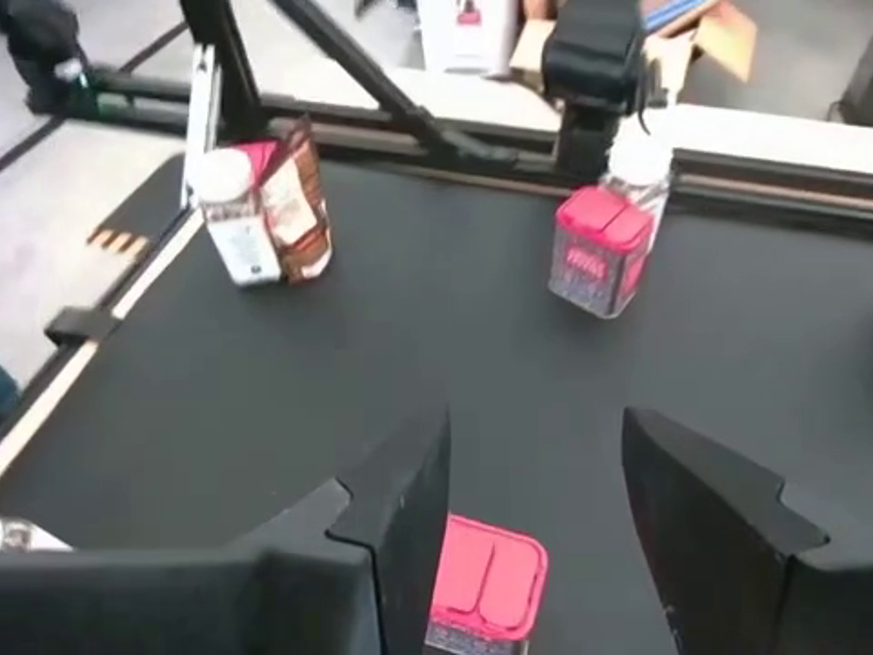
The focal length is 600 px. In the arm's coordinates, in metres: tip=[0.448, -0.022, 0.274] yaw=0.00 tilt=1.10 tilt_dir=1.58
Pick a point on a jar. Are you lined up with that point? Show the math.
Jar: pixel (639, 168)
Going straight down, the gripper lands: below the picture
Error right in the picture ≈ 0.102 m
Error up in the picture ≈ 0.327 m
Picture right, in the arm's axes = (cos(yaw), sin(yaw)) = (cos(0.00), sin(0.00)) = (1.000, 0.000)
Picture up, in the arm's axes = (-sin(yaw), cos(yaw)) = (0.000, 1.000)
Move = error right × picture right + error up × picture up = 0.102 × (1.000, 0.000) + 0.327 × (0.000, 1.000) = (0.102, 0.327) m
New position = tip + move = (0.448, -0.022) + (0.102, 0.327) = (0.550, 0.305) m
Length of the move = √(0.102² + 0.327²) = 0.343 m
Lined up (within 0.02 m)? 0.343 ≥ 0.02, so no
